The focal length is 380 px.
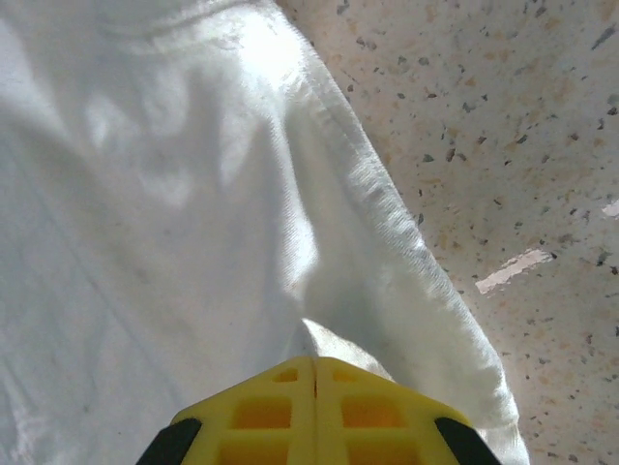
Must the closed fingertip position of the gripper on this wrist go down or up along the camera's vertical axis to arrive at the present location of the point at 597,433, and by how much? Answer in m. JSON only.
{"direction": "down", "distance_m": 0.025}

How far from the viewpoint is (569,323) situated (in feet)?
0.338

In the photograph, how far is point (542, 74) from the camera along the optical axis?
8.3 centimetres

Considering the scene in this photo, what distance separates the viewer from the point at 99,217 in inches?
6.44

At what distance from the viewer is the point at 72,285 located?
0.199 m

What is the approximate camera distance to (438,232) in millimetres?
108

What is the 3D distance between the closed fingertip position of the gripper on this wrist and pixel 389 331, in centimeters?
4.0

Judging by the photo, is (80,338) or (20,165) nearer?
(20,165)

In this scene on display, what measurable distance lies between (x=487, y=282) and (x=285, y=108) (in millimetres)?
76

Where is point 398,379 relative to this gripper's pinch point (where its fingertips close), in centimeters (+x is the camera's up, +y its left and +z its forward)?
(-1.4, -2.9, 3.6)

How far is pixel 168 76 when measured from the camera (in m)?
0.121

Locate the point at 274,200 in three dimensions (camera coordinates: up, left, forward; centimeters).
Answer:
(1.2, 1.2, 12.3)

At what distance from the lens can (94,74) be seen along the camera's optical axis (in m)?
0.134

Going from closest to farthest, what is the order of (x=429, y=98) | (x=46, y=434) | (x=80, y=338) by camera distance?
(x=429, y=98), (x=80, y=338), (x=46, y=434)

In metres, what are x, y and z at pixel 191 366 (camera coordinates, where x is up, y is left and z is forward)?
(-0.063, 0.057, 0.181)

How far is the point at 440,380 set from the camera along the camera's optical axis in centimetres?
12.3

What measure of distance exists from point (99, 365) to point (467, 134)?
23.5cm

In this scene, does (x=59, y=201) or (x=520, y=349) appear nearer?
(x=520, y=349)

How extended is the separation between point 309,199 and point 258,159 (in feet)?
0.067

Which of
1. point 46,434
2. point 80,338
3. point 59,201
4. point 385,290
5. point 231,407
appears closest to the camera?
point 231,407

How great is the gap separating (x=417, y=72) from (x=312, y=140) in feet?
0.110

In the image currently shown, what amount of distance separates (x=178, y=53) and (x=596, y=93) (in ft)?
0.365

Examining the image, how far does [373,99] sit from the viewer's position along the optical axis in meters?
0.100

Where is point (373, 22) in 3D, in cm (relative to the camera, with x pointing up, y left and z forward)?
(5.3, -1.5, 9.2)

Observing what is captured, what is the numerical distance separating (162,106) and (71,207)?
0.078 meters

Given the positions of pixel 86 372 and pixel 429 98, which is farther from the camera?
pixel 86 372

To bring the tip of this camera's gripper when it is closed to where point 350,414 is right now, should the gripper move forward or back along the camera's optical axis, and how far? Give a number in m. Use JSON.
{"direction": "back", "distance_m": 0.022}
